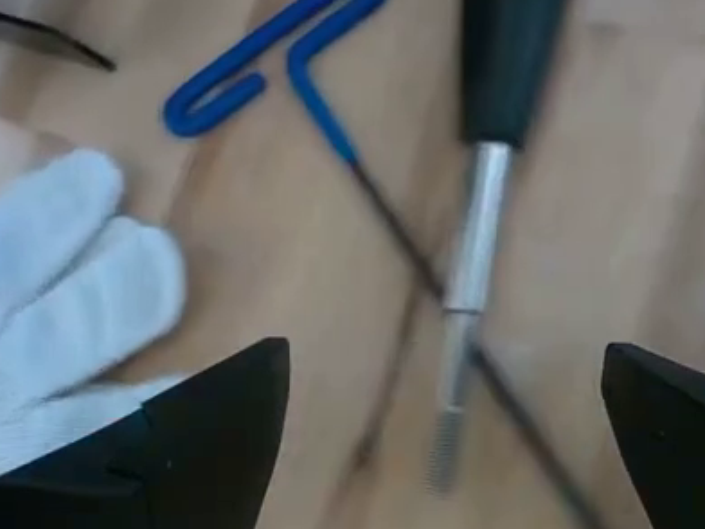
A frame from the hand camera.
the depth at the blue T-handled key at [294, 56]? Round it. 17 cm
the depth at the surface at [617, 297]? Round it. 13 cm
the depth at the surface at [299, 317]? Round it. 15 cm
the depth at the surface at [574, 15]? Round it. 15 cm
